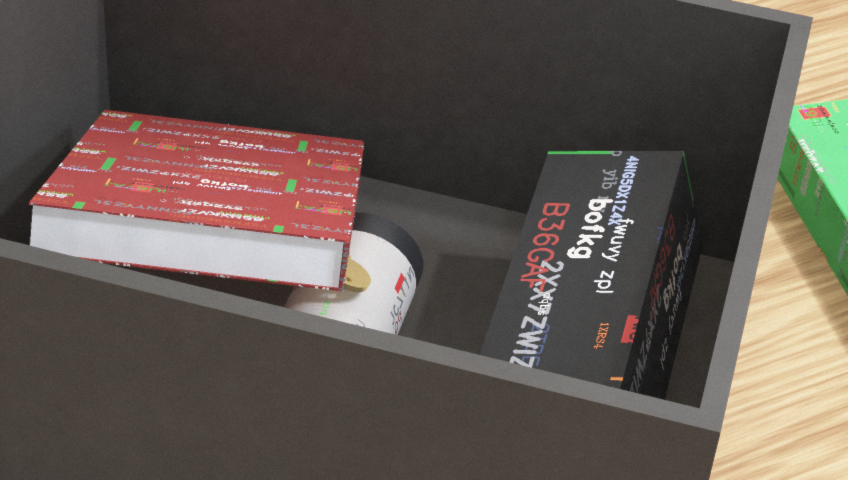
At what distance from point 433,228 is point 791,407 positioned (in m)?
0.227

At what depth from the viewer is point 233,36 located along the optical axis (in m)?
1.096

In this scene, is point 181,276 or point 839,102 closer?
point 181,276

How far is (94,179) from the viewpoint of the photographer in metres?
0.934

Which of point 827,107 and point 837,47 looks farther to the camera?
point 837,47

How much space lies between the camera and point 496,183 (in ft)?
3.655

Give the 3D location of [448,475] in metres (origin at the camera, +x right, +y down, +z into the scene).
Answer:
(0.011, 0.102, 0.843)

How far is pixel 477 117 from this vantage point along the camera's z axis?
108.6 centimetres

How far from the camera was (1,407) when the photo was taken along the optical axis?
898mm

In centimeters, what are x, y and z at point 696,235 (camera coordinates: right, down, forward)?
(14.6, -0.2, 104.2)

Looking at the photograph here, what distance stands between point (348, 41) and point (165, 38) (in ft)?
0.367

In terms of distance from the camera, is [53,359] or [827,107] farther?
[827,107]

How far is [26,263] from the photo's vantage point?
828 millimetres

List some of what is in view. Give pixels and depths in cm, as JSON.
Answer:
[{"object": "box", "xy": [602, 270], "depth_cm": 96.0}]

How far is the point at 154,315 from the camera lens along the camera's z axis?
828 millimetres

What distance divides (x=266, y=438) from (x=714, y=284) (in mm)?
332

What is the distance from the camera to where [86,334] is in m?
0.848

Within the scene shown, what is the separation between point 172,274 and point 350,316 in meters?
0.142
